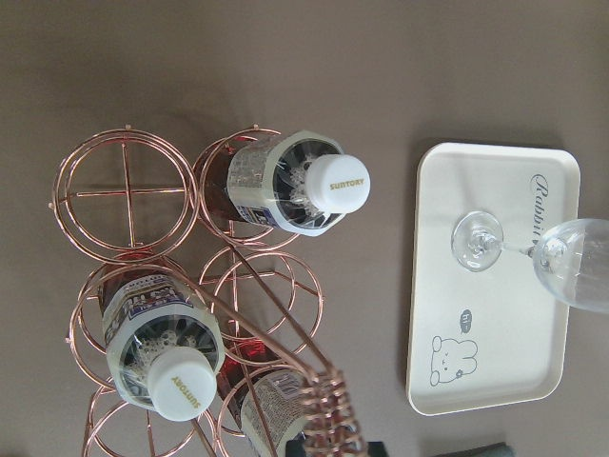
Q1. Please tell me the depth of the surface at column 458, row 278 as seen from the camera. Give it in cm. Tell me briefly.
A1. 51.0 centimetres from the camera.

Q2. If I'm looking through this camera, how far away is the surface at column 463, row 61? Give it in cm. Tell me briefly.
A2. Looks like 48.3 centimetres.

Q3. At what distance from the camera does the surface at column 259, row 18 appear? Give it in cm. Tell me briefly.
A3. 41.5 centimetres from the camera.

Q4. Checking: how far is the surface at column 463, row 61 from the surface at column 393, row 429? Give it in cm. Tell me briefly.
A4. Somewhere around 42.0 centimetres.

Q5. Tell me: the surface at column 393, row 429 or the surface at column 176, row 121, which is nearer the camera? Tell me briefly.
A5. The surface at column 176, row 121.

